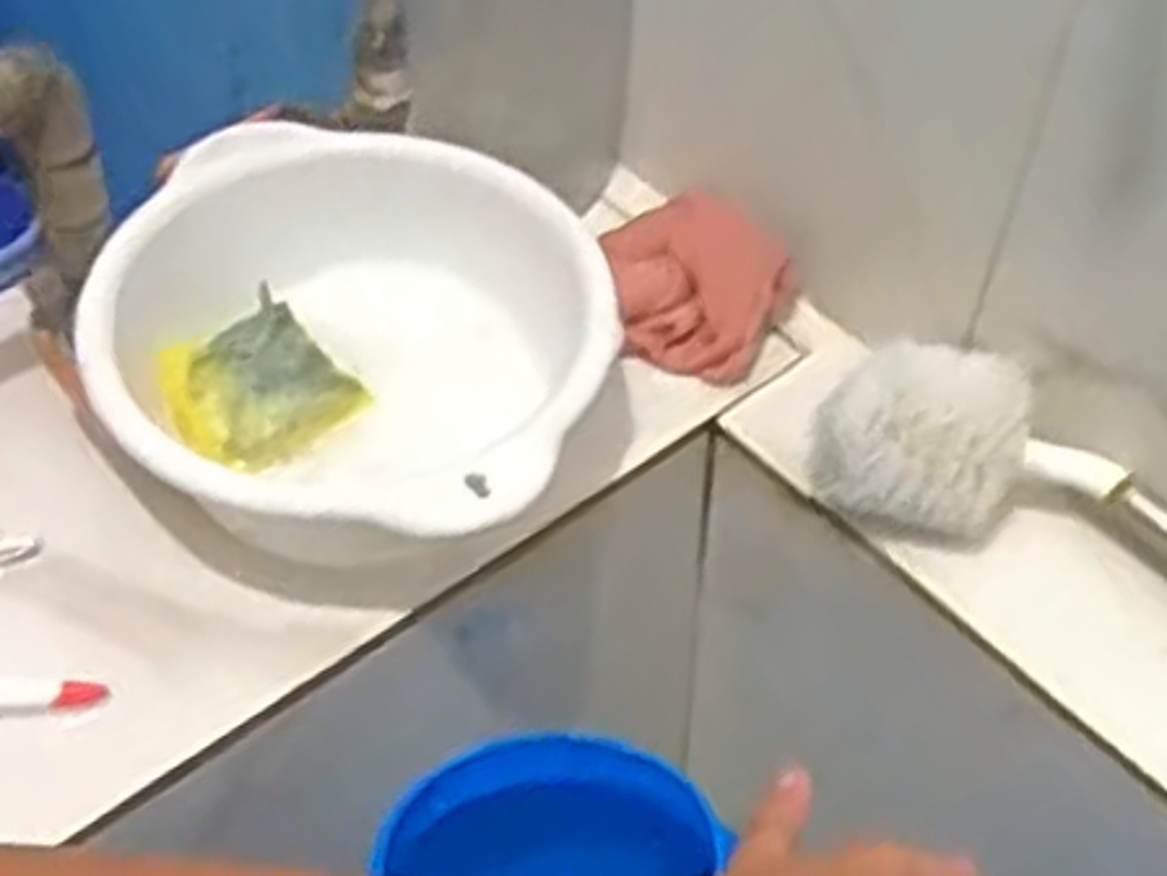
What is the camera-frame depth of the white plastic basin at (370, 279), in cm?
63.6
